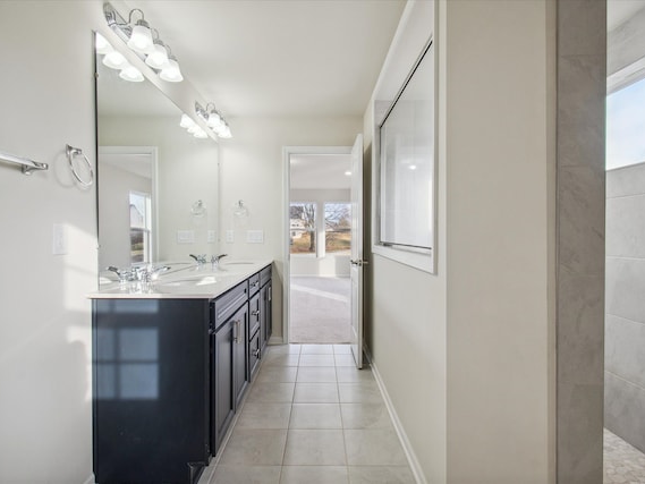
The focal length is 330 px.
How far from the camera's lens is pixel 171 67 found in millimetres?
1986

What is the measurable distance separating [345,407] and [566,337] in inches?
59.8

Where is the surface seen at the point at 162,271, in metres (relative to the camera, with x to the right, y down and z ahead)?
(-1.12, 0.21, 2.29)

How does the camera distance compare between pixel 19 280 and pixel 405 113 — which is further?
pixel 405 113

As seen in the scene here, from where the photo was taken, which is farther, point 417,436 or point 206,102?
point 206,102

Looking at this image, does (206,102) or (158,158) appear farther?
(206,102)

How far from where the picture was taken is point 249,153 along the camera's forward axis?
3511 millimetres

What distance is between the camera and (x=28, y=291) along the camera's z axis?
3.90 feet

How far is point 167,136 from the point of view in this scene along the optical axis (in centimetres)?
238

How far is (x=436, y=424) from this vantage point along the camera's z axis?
1.36 meters

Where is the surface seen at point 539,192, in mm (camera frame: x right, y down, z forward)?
(803, -185, 1236)

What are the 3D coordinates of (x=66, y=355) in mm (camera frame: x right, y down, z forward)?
(-1078, 477, 1361)

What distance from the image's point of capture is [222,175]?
3486 mm

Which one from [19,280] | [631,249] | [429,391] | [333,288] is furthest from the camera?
[333,288]

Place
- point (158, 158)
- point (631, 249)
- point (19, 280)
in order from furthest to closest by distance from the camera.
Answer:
point (158, 158)
point (631, 249)
point (19, 280)

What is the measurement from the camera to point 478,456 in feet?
4.13

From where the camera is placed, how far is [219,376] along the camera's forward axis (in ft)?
5.50

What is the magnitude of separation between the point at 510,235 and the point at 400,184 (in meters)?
1.02

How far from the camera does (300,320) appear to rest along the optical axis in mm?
4585

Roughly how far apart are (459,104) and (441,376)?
1.05m

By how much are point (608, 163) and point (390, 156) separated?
128 centimetres

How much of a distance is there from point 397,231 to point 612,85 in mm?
1464

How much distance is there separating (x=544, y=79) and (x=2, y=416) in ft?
7.35
